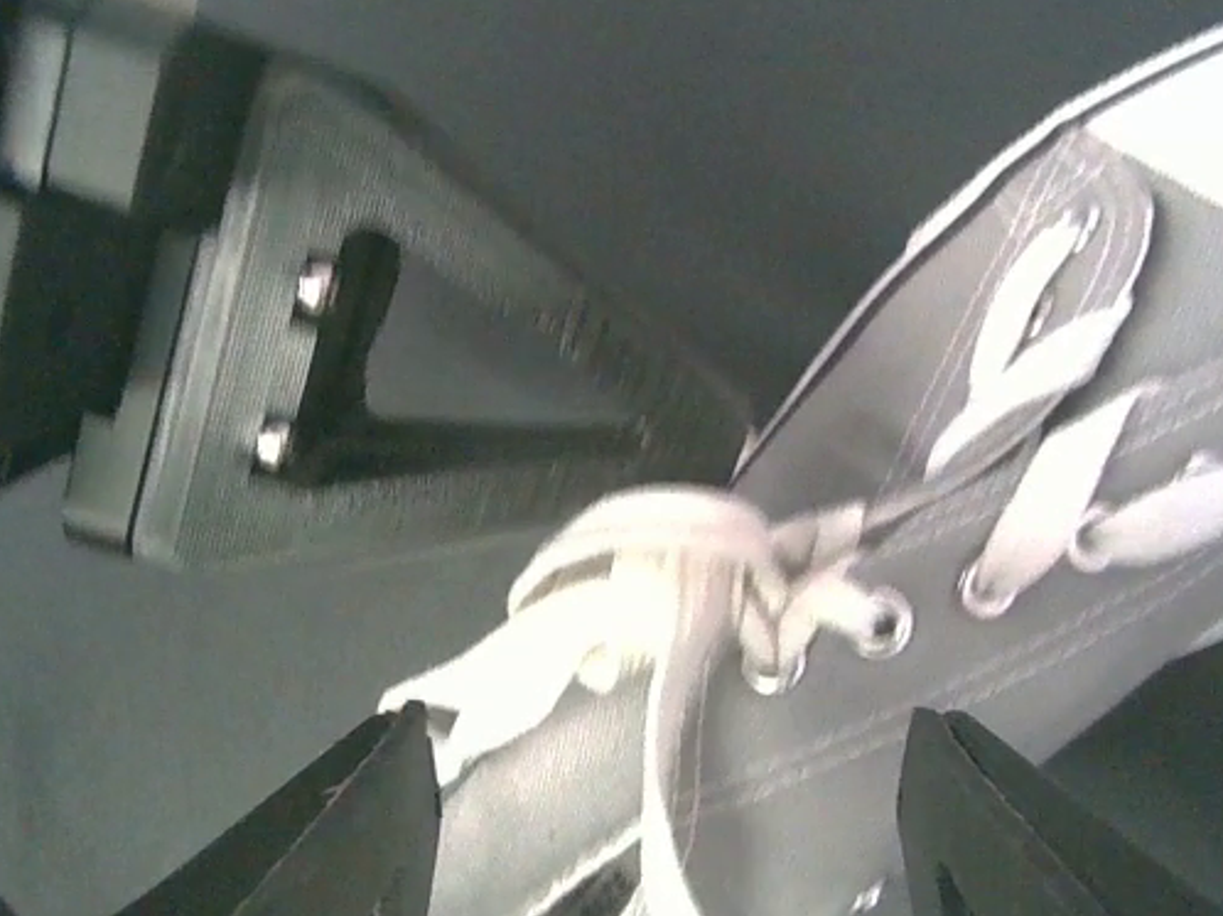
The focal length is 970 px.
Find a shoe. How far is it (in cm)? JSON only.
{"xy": [1128, 401], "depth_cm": 13.5}
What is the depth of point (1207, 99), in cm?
16.0
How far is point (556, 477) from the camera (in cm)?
13.6
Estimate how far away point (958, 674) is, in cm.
13.4
